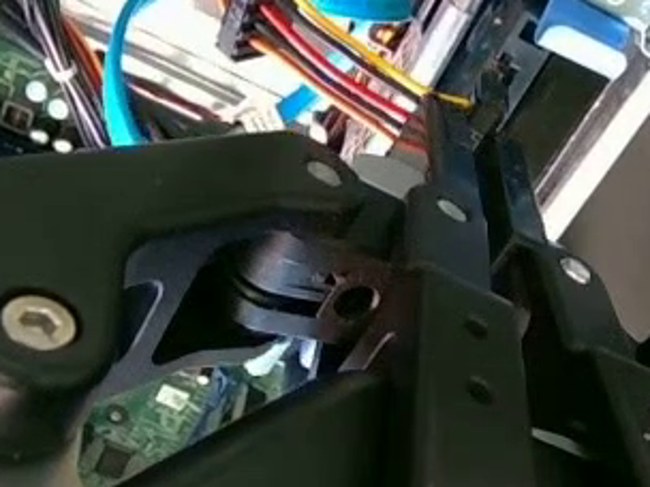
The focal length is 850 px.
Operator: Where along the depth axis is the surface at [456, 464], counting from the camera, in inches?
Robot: About 2.9 in.
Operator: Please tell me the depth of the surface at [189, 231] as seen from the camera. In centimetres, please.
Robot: Its depth is about 9.4 cm.
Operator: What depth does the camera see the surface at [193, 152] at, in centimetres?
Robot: About 10.4 cm from the camera.
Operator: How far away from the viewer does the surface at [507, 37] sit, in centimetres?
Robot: The depth is 15.4 cm.
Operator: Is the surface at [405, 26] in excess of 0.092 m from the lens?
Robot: yes
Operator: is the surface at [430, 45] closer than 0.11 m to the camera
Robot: no
